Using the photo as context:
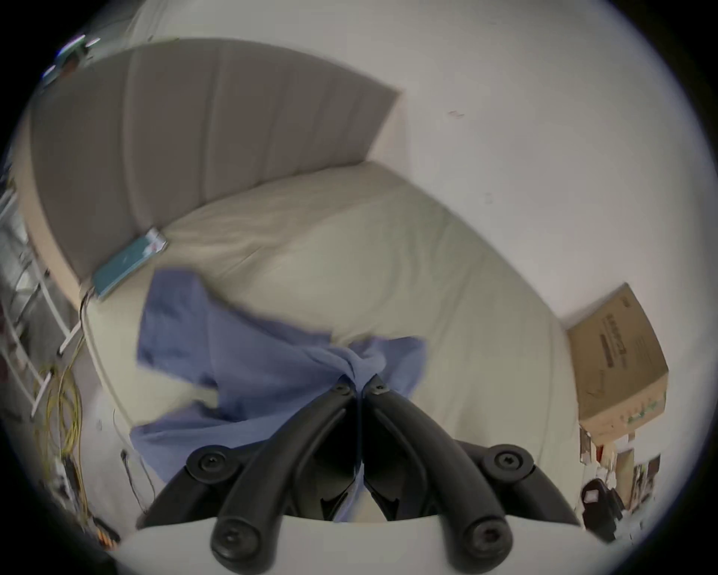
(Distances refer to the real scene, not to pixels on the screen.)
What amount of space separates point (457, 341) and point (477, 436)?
21.0 centimetres

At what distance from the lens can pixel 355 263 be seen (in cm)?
44.4

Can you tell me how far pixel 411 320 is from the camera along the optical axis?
16.23 inches

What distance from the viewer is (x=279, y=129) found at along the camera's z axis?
393 millimetres

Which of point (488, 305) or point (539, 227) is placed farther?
point (539, 227)

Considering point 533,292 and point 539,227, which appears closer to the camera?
point 539,227

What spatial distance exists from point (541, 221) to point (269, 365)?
1117 millimetres

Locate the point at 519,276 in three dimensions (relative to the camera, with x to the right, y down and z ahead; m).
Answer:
(0.808, -0.061, 0.878)

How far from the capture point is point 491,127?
60.1 centimetres

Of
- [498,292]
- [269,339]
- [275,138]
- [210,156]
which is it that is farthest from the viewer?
[498,292]

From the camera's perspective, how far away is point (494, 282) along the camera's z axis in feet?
2.26

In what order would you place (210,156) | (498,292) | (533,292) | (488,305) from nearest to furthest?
(210,156)
(488,305)
(498,292)
(533,292)

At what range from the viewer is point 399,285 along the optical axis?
0.46 meters

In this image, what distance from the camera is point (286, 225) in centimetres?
43.3

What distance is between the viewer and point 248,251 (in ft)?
1.17

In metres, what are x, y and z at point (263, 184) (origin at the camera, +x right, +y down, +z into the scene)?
(-0.258, -0.279, 0.492)

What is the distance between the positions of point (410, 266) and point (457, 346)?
222 mm

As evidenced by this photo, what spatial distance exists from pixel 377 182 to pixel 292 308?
0.66m

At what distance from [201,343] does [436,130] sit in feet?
3.51

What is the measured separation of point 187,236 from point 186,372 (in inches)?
10.26

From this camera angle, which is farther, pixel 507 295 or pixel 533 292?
pixel 533 292

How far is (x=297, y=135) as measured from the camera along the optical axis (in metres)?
0.45

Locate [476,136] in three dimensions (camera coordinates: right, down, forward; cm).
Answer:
(49.8, -64.3, 66.1)
